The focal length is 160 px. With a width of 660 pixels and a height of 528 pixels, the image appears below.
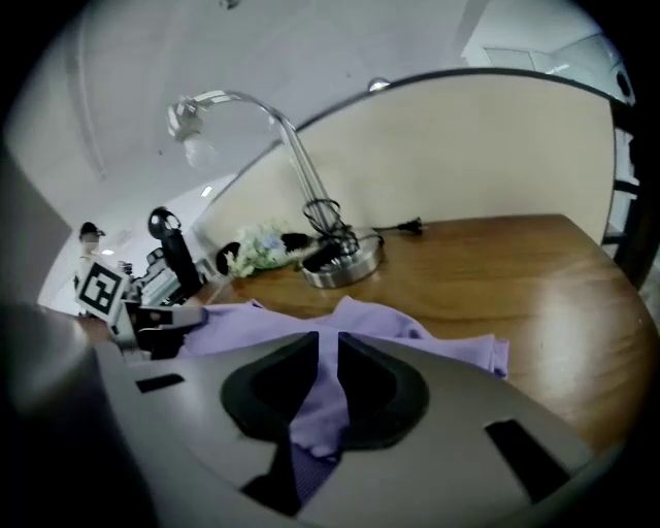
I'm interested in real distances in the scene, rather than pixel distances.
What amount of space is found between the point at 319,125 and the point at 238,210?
1.400ft

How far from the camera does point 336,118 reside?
24.0 centimetres

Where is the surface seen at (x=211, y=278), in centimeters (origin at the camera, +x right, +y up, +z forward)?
(-45.1, -8.5, 51.4)

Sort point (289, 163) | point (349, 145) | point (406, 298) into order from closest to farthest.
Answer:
point (406, 298) → point (349, 145) → point (289, 163)

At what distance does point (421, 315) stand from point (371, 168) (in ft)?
0.872

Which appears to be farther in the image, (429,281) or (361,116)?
(361,116)

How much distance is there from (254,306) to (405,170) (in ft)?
1.108

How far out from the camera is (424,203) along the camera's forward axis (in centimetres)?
26.4

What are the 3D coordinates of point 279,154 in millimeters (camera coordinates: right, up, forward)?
(-121, 254, 333)

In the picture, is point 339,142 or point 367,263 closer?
point 367,263

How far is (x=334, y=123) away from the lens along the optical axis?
24.8 centimetres

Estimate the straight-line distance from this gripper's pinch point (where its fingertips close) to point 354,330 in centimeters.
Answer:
5.7

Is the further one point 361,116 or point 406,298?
point 361,116

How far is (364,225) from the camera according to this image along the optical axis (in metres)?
0.348

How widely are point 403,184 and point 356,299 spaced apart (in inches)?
9.07

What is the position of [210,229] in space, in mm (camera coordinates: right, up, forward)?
(-663, 155, 744)

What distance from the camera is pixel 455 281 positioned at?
6.09 inches

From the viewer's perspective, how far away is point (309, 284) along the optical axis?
26.3 cm

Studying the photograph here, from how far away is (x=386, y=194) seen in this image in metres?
0.288

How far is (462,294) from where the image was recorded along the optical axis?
13.7 centimetres

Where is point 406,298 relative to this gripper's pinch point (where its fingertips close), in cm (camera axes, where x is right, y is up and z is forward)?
(9.7, 0.5, 6.0)

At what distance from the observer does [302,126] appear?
11.04 inches

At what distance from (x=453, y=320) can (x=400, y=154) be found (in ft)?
0.889

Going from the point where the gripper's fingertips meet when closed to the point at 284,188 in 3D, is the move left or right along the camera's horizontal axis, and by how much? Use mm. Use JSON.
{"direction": "left", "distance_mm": 112}

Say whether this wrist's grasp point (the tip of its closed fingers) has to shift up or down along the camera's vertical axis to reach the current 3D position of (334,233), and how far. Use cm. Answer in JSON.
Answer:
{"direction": "up", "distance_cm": 8.9}

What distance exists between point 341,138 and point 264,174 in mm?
240

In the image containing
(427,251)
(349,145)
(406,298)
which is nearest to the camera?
(406,298)
